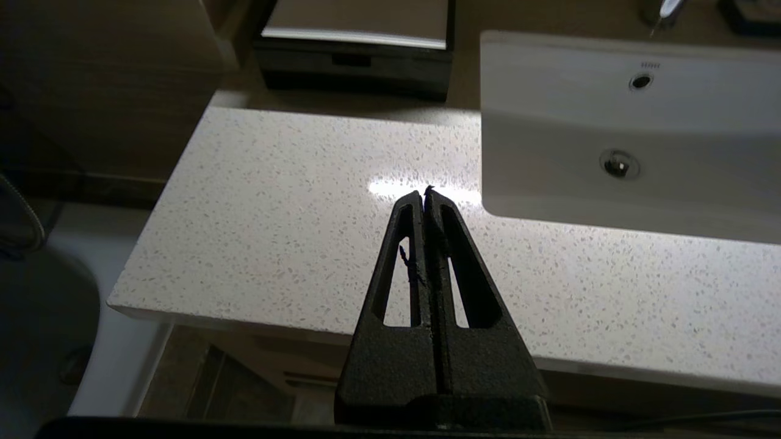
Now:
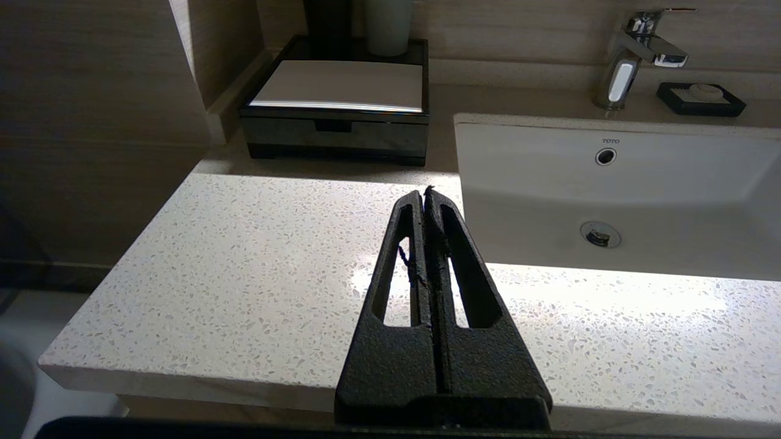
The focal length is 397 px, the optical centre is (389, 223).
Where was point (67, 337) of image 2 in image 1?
[125, 281]
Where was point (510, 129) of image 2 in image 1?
[541, 50]
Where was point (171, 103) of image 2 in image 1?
[179, 28]
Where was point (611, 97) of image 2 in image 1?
[662, 11]
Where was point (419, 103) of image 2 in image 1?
[443, 34]
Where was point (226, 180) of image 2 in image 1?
[245, 116]
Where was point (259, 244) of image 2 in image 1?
[282, 192]
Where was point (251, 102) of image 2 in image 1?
[263, 31]
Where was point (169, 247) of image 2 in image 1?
[200, 193]
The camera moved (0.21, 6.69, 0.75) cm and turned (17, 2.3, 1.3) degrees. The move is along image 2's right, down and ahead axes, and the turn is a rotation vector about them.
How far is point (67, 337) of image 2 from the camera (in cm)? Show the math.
Match in image 1: (125, 281)
Lens distortion: small
With the camera's turn undone = (125, 281) rotated by (-17, -2.3, -1.3) degrees = (76, 422)
Disparity in y = 422 - 337 = 85 px
Pixels from centre = 422 - 223 = 199 px
Depth = (focal length * move down - pixels from centre * move ahead) / disparity = (397 * 6.69 - 199 * 0.75) / 85 = (2655.93 - 149.25) / 85 = 2506.68 / 85 = 29.5 cm
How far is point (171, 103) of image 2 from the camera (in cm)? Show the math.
Match in image 1: (179, 28)
Lens distortion: small
With the camera's turn undone = (179, 28) rotated by (-17, -2.3, -1.3) degrees = (176, 161)
Disparity in y = 161 - 103 = 58 px
Pixels from centre = 161 - 223 = -62 px
Depth = (focal length * move down - pixels from centre * move ahead) / disparity = (397 * 6.69 - (-62) * 0.75) / 58 = (2655.93 - (-46.5)) / 58 = 2702.43 / 58 = 46.6 cm
